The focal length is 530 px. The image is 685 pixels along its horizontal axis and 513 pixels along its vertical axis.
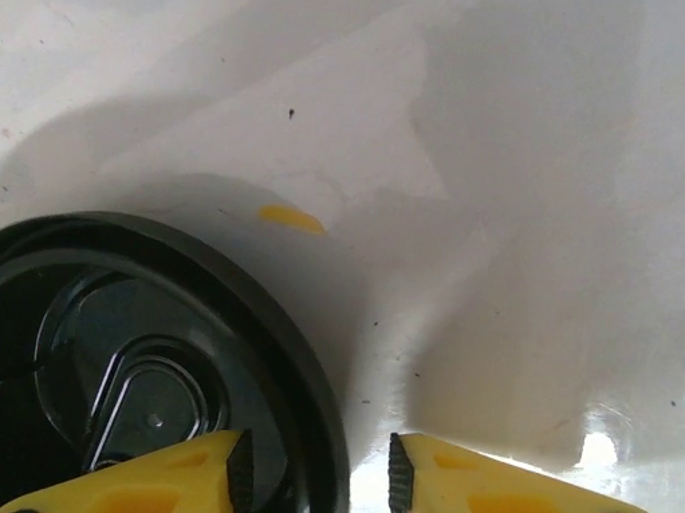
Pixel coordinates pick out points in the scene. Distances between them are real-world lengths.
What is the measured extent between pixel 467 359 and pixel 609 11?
0.183 ft

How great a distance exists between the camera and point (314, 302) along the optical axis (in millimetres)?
97

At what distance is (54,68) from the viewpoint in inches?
3.81

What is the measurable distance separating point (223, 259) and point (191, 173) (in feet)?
0.058

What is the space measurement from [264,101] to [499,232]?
0.044 metres

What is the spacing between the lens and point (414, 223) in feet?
0.286

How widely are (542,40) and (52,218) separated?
0.082m

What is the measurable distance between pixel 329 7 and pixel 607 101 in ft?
0.139

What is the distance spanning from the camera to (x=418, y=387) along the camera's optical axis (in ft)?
0.316

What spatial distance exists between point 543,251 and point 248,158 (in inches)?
2.00

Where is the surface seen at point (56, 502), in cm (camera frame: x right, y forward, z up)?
(-3.6, 6.4, -3.1)

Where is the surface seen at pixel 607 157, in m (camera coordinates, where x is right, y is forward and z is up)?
(0.038, 0.077, 0.014)

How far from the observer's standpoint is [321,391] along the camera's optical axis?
0.296ft

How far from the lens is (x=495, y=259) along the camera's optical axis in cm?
8.5

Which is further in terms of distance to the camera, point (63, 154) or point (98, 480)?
point (63, 154)

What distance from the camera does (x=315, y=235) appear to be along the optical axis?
0.304 feet

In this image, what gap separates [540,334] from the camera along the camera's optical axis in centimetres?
8.7

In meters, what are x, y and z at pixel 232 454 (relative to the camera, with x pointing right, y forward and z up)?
(-0.017, 0.078, -0.030)

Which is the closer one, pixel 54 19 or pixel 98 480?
pixel 98 480

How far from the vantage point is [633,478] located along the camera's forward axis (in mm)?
90

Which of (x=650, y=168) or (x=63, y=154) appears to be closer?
(x=650, y=168)
